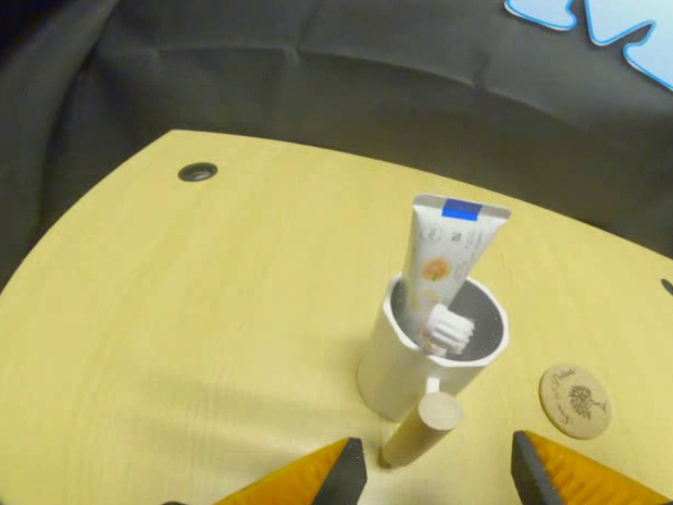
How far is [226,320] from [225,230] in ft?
0.474

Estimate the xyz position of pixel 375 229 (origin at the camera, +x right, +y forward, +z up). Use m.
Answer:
(0.049, 0.444, 0.034)

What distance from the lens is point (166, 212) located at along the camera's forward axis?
16.48 inches

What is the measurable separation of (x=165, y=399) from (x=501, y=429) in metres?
0.279

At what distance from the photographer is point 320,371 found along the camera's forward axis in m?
0.267

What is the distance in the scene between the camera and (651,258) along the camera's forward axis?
56.1 centimetres

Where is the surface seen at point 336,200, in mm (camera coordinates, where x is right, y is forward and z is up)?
(-2, 486, 82)

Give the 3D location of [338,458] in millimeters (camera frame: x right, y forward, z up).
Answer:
(-4, 116, -91)

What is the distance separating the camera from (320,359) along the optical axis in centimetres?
27.7

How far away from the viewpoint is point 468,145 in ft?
1.911

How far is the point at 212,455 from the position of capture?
0.198 m

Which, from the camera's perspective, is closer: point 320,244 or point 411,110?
point 320,244

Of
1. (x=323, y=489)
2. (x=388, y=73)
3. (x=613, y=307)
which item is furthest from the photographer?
(x=388, y=73)

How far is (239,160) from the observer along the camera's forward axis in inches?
21.69

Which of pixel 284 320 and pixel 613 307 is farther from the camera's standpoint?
pixel 613 307

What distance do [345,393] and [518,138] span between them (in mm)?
573

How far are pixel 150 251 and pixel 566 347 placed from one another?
19.44 inches

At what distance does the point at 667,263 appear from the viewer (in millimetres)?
565

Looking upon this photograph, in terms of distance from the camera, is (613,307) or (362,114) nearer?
(613,307)

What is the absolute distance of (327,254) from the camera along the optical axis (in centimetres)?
39.2

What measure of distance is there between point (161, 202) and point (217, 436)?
0.352 m

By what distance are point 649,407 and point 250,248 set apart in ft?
1.708

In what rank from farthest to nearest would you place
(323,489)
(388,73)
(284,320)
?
(388,73)
(284,320)
(323,489)
